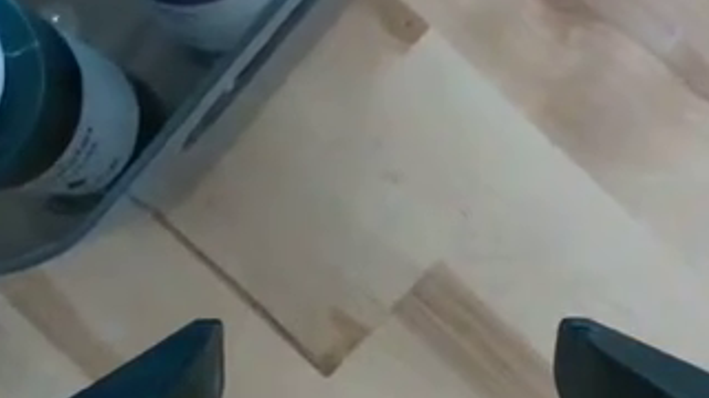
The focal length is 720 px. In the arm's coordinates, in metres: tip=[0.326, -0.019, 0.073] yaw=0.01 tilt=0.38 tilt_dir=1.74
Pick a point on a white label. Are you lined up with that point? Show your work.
White label: pixel (93, 160)
Where the gripper would land: (398, 311)
Gap right in the picture ≈ -0.064 m
Gap up in the picture ≈ 0.035 m
Picture right, in the arm's axes = (cos(yaw), sin(yaw)) = (cos(0.01), sin(0.01)) = (1.000, 0.010)
Picture up, in the arm's axes = (-sin(yaw), cos(yaw)) = (-0.010, 1.000)
Move = gap right × picture right + gap up × picture up = -0.064 × (1.000, 0.010) + 0.035 × (-0.010, 1.000) = (-0.064, 0.034) m
Target = tip + move = (0.326, -0.019) + (-0.064, 0.034) = (0.262, 0.015) m
Distance to move = √((-0.064)² + 0.034²) = 0.072 m
Lined up (within 0.02 m)? 0.072 ≥ 0.02, so no
